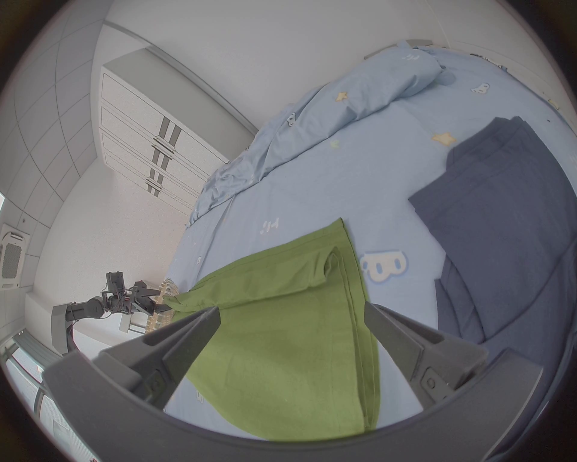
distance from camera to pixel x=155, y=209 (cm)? 209.4cm
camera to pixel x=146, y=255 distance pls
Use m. 2.298m
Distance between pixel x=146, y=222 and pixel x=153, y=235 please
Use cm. 30.1cm
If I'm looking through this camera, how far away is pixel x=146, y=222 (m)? 2.108m
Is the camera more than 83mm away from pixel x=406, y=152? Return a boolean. True
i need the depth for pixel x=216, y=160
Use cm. 119.0cm
